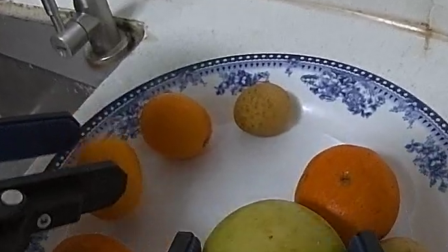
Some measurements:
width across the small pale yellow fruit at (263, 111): 2.9 centimeters.
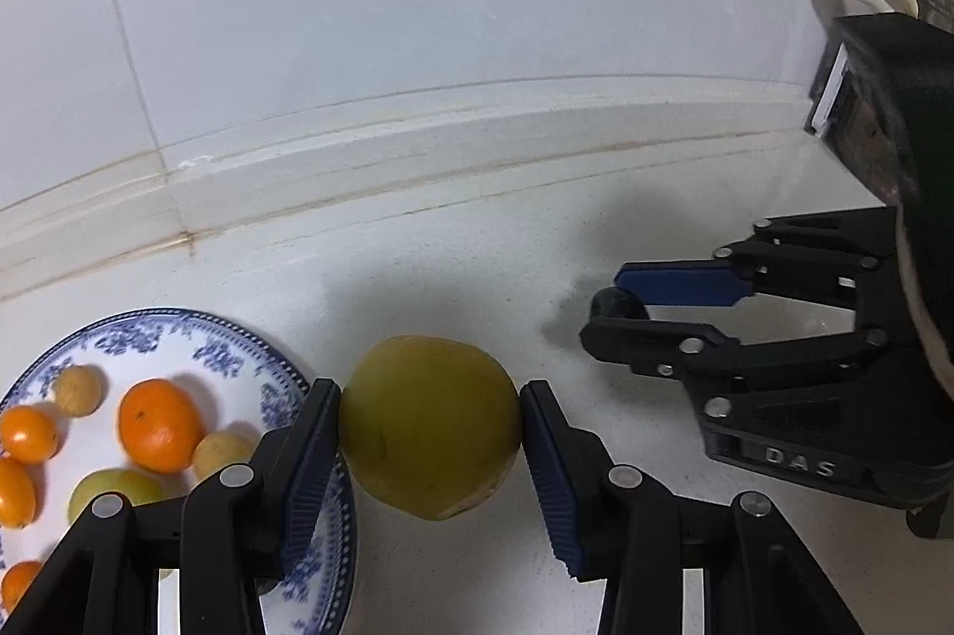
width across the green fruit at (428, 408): 4.7 centimeters.
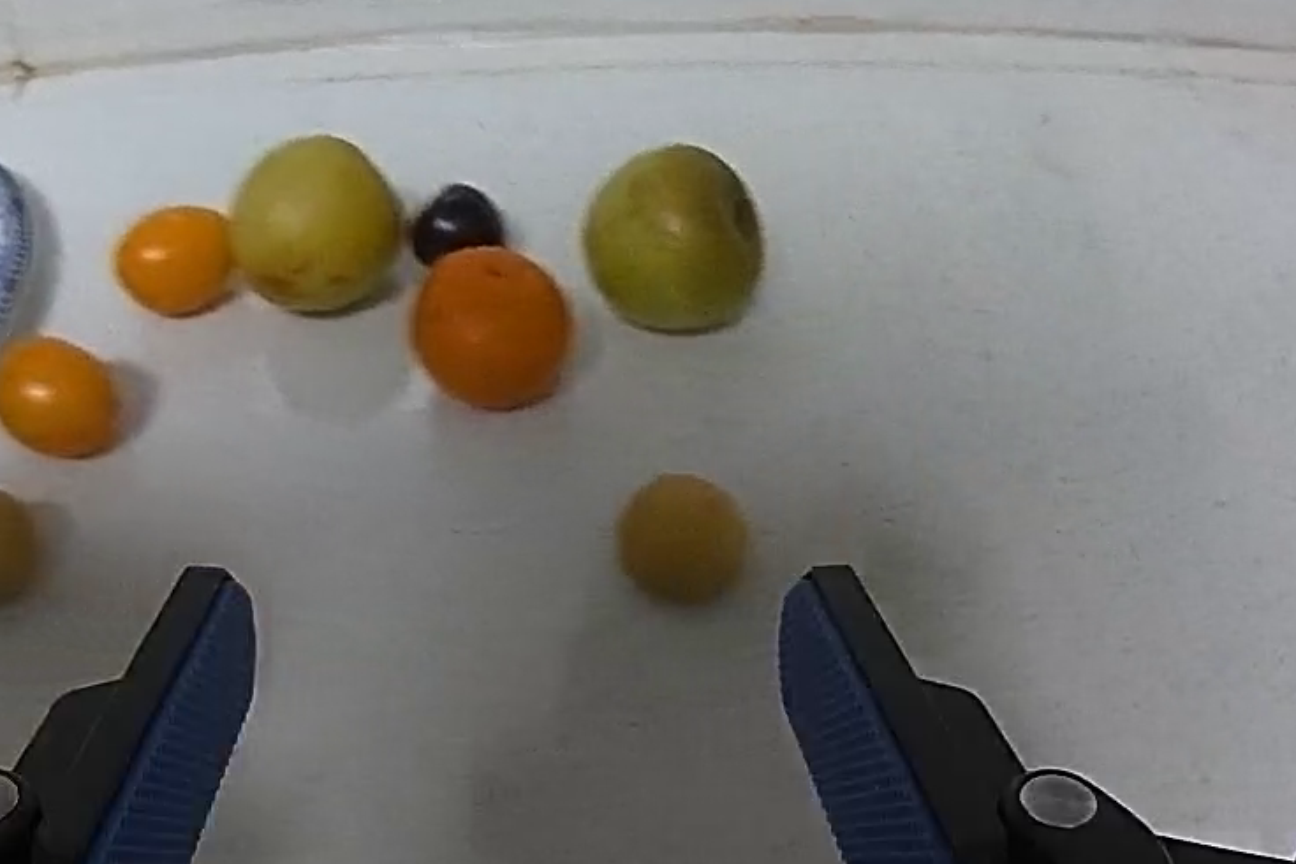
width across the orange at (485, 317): 3.8 centimeters.
